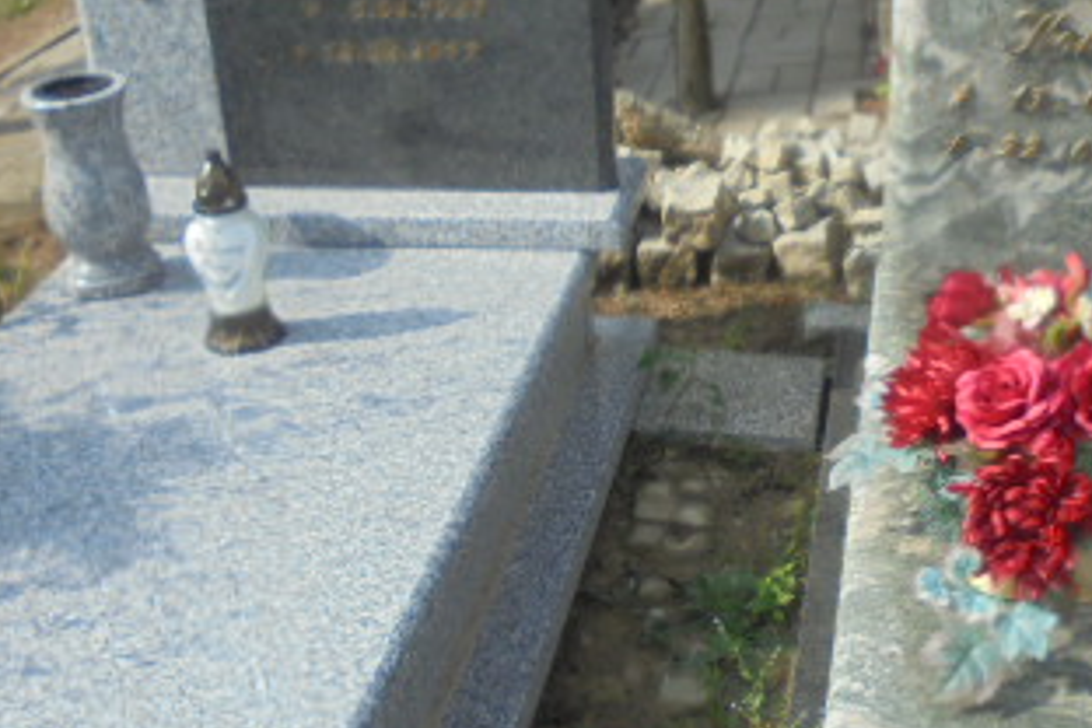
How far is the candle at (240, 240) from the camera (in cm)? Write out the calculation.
Endpoints: (209, 152), (247, 354)
True size ~ 28.6 cm
Apparent size = sqrt((247 - 209)**2 + (354 - 152)**2) = 206 px
Focal length ~ 1680 px
Distance = focal length * true size / apparent size = 1680 * 28.6 / 206 = 233.2 cm
